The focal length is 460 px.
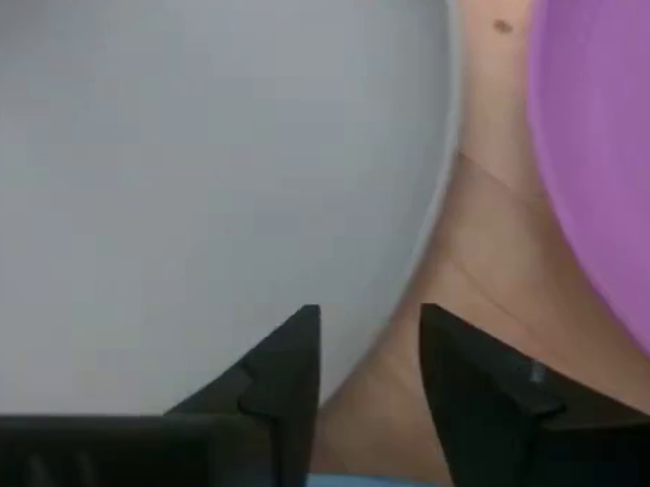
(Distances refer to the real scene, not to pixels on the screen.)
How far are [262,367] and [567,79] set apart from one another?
4.37 inches

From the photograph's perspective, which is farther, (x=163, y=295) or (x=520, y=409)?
(x=163, y=295)

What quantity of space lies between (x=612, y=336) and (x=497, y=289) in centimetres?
2.9

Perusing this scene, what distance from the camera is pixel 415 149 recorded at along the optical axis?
13.6cm

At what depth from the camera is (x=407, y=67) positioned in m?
0.141

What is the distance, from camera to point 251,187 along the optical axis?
0.153 m

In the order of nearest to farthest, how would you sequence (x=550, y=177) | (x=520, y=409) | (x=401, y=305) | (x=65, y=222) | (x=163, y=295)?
(x=520, y=409)
(x=550, y=177)
(x=401, y=305)
(x=163, y=295)
(x=65, y=222)

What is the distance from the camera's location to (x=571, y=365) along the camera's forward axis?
0.114 meters

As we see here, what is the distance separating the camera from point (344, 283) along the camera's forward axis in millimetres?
137

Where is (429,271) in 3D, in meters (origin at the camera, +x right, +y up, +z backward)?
(0.029, -0.008, -0.130)

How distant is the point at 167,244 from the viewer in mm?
161

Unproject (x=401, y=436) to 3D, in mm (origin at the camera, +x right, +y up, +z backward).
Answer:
(21, -53, -125)

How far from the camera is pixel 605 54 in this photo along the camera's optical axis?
0.123 meters

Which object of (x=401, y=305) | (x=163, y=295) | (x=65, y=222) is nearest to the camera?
(x=401, y=305)

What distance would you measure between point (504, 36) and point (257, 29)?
8.4cm

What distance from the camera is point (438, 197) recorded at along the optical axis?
0.131 meters

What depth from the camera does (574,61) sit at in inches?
4.87

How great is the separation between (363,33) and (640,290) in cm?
10.8

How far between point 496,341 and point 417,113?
0.078 m

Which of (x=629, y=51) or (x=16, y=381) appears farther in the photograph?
(x=16, y=381)

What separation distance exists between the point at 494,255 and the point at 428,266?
0.059 feet

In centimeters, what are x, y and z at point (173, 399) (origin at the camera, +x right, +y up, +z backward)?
(-5.0, -5.2, -15.0)

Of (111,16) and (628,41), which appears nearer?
(628,41)
